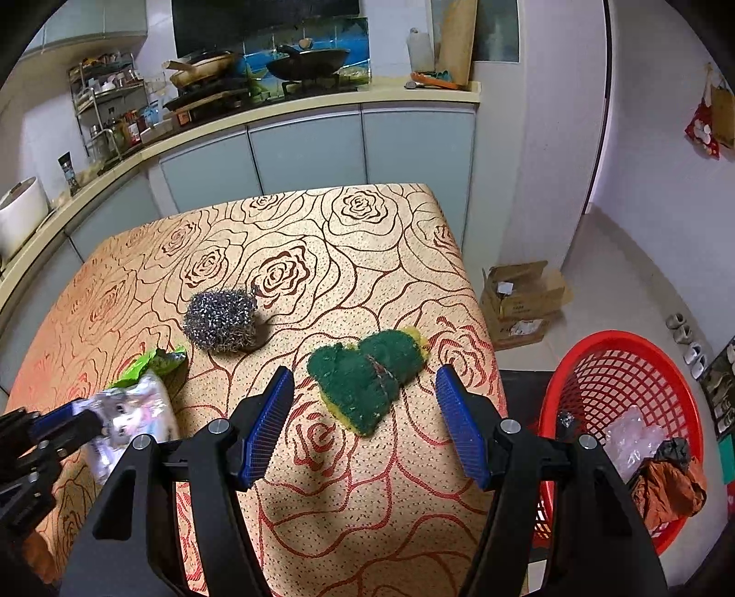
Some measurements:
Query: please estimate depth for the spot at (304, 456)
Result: 13.8cm
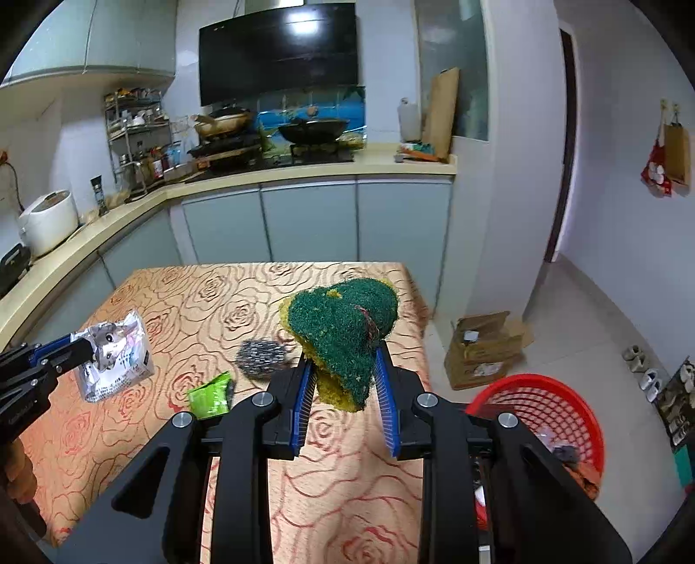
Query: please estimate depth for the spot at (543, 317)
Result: 125.9cm
